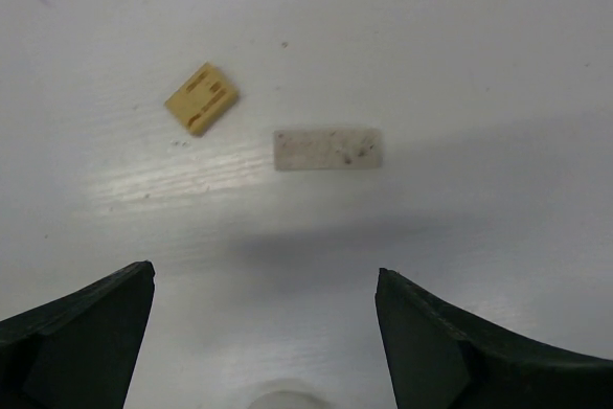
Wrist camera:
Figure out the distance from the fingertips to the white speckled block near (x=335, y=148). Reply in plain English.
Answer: Close to 0.092 m.
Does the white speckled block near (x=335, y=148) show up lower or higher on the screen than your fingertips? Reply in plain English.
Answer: The white speckled block near (x=335, y=148) is higher in the camera image.
